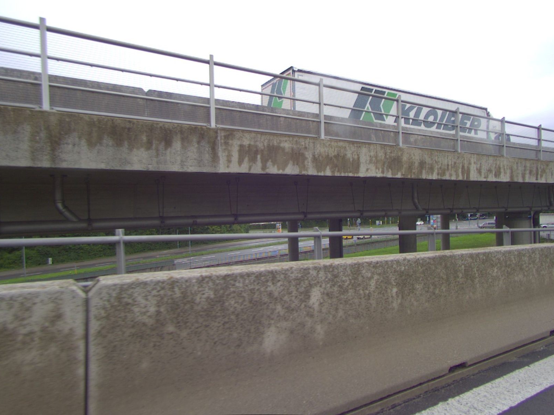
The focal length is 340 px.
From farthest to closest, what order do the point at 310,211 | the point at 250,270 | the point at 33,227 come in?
the point at 250,270 → the point at 310,211 → the point at 33,227

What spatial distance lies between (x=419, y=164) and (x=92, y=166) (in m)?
6.82

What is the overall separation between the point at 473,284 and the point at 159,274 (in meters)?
53.4

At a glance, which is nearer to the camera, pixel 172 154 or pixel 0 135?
pixel 0 135

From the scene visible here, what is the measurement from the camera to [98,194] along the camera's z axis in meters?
7.52

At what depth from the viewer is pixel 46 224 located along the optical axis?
588cm

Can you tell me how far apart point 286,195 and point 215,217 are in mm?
3205

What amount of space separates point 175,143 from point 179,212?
390 cm

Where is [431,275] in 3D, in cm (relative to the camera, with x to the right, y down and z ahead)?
(150, 63, 335)

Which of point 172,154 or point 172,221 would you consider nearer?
point 172,154

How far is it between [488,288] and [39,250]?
80.6 m

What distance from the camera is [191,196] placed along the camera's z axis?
28.6ft

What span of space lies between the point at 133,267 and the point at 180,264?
7265 mm

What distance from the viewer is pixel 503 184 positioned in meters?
15.9

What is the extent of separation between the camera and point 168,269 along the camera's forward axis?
53.0 m

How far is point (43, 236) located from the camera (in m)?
2.73

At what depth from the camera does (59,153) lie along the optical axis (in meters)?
4.24

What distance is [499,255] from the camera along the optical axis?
46.0 meters

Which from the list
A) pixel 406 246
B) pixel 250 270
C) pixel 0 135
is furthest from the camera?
pixel 250 270

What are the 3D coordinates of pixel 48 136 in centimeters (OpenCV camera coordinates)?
(-283, -85, 415)

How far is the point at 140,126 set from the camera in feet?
15.6

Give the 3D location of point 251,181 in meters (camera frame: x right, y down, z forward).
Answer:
(-0.70, -0.69, 9.16)

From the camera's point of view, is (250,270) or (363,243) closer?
(250,270)
